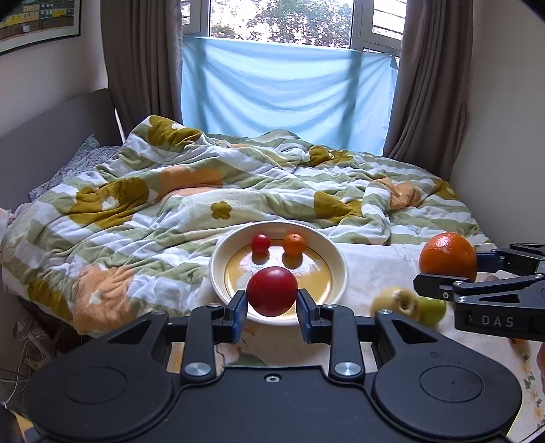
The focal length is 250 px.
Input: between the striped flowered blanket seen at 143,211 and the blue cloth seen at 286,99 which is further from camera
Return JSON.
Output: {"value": "blue cloth"}
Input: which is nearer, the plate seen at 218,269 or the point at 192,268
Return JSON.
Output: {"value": "plate seen at 218,269"}
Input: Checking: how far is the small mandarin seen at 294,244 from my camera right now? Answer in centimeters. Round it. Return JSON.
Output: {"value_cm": 39}
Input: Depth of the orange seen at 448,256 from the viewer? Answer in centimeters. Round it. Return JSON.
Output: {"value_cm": 17}
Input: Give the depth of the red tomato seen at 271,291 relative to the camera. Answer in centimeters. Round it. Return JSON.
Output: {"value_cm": 14}
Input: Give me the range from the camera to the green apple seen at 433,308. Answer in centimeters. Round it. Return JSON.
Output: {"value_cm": 29}
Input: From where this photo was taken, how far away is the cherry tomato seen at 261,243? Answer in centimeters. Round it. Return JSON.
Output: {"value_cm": 39}
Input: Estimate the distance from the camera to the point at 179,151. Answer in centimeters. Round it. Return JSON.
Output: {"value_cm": 91}
